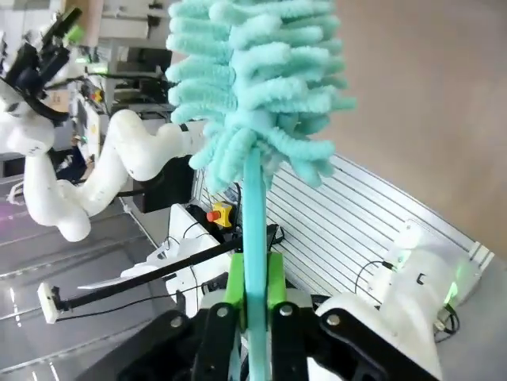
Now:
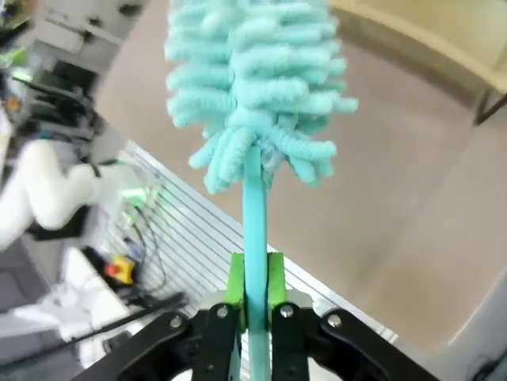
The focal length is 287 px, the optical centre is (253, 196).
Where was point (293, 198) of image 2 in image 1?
[362, 106]
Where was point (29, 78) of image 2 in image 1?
[105, 70]
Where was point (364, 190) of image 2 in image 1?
[428, 86]
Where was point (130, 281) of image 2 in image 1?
[228, 224]
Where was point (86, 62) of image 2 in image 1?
[158, 42]
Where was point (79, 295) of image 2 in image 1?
[181, 245]
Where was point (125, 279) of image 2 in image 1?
[224, 222]
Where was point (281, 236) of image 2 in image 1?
[357, 146]
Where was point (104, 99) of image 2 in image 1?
[177, 63]
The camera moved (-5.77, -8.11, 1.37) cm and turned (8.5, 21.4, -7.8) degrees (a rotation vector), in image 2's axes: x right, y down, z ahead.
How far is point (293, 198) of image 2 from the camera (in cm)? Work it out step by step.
Match in image 1: (362, 106)
Lens distortion: too large to triangulate
Depth: about 57.2 cm
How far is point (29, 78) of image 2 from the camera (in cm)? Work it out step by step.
Match in image 1: (105, 70)
Lens distortion: too large to triangulate
Depth: about 147.0 cm
